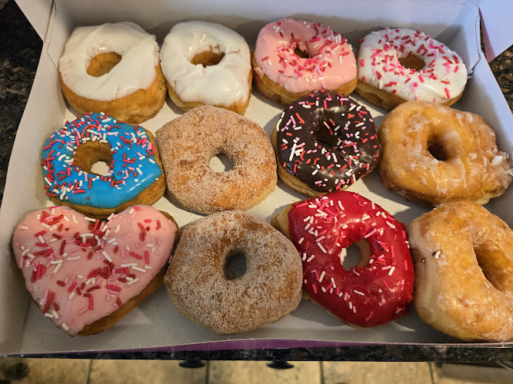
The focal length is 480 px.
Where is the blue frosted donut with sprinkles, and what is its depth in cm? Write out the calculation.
Pixel: (105, 148)
Edges: (41, 159), (162, 173)
Size in pixels = √((162 − 41)² + (173 − 159)²) = 122 px
Real size ≈ 8.9 cm
Distance = focal length × real size ÷ size in pixels = 480 × 8.9 ÷ 122 = 35.0 cm
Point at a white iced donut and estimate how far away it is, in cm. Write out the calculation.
Pixel: (408, 69)
Edges: (356, 61), (466, 77)
Size in pixels = √((466 − 356)² + (77 − 61)²) = 111 px
Real size ≈ 9.5 cm
Distance = focal length × real size ÷ size in pixels = 480 × 9.5 ÷ 111 = 41.1 cm
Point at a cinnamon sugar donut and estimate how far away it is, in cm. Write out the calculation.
Pixel: (244, 290)
Edges: (168, 270), (301, 278)
Size in pixels = √((301 − 168)² + (278 − 270)²) = 133 px
Real size ≈ 8.7 cm
Distance = focal length × real size ÷ size in pixels = 480 × 8.7 ÷ 133 = 31.4 cm
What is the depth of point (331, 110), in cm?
38.1
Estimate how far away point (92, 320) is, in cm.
30.2
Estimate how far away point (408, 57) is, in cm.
43.0
